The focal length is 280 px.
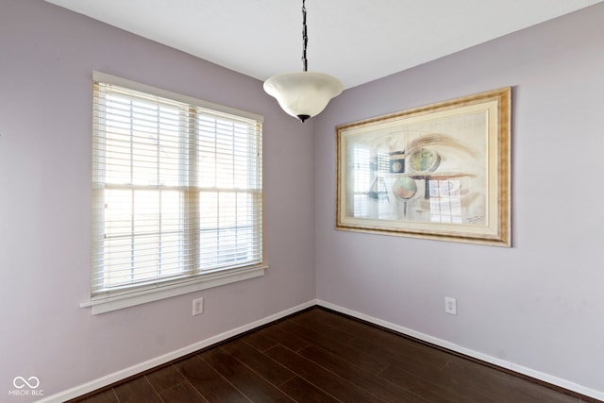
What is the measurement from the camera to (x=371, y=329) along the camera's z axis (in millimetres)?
2793

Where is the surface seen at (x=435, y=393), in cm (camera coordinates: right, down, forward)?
(88, 127, 188)

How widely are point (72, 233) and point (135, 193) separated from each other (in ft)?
1.46

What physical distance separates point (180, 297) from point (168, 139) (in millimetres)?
1284

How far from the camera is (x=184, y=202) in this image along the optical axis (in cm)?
233

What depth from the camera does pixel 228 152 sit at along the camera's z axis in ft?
8.61

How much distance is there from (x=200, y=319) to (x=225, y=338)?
12.5 inches

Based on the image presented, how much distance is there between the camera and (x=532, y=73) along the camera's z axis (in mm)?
2016

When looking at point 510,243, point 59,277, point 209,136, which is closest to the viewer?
point 59,277

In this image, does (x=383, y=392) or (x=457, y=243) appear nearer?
(x=383, y=392)

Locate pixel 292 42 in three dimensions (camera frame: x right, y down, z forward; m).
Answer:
(-0.08, -1.24, 2.21)

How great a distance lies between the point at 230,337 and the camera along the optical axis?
2609mm

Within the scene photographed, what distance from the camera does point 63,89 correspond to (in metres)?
1.79

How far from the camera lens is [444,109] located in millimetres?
2420

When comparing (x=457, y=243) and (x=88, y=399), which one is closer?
(x=88, y=399)

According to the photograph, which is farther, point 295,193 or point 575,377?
point 295,193

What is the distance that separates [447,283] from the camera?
96.0 inches

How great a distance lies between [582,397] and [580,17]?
8.06 ft

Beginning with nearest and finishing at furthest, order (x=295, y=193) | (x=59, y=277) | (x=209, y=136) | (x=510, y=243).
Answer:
(x=59, y=277) → (x=510, y=243) → (x=209, y=136) → (x=295, y=193)

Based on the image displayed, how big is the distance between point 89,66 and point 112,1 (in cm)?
44

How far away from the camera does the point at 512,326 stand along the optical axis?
211 cm

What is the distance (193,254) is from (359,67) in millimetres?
2236

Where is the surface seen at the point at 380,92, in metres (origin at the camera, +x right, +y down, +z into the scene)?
(0.80, -1.11, 2.87)
